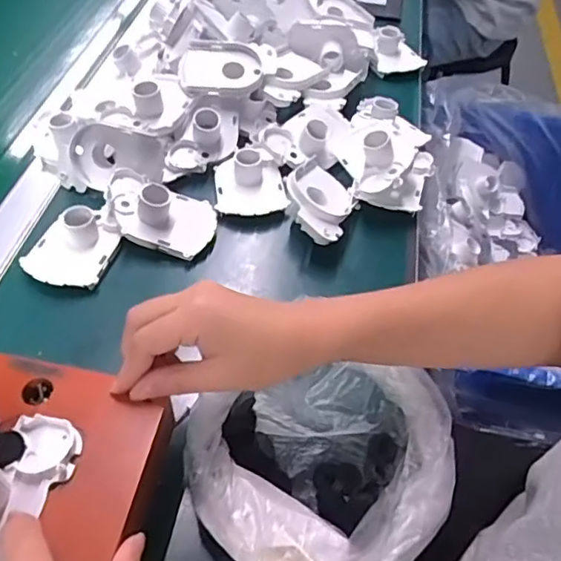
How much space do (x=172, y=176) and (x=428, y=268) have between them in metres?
0.32

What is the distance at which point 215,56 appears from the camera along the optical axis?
584mm

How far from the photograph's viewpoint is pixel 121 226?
48.3cm

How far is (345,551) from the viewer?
32.7 centimetres

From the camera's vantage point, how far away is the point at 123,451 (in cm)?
32.0

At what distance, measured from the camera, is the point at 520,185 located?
0.94m

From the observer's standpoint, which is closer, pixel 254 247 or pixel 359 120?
pixel 254 247

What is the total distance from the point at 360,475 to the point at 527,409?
355 millimetres

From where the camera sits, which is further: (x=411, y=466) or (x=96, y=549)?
(x=411, y=466)

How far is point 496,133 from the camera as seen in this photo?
0.92m

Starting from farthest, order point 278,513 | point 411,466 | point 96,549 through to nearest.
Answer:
1. point 411,466
2. point 278,513
3. point 96,549

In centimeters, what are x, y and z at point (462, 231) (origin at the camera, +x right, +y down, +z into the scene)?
(25.8, -7.0, 80.0)

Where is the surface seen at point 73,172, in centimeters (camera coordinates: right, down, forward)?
(-19.5, -10.2, 53.1)

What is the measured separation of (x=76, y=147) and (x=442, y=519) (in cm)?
44.0

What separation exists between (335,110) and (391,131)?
76mm

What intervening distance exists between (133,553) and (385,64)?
0.61m

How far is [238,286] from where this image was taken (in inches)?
19.18

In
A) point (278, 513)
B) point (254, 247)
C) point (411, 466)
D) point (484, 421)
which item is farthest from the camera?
point (484, 421)

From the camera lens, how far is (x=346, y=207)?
1.734ft

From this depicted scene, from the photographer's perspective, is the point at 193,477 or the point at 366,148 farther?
the point at 366,148

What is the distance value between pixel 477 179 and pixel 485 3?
456 mm

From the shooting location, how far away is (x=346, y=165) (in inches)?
21.86

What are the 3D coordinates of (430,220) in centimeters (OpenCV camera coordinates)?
(18.9, -7.6, 71.4)
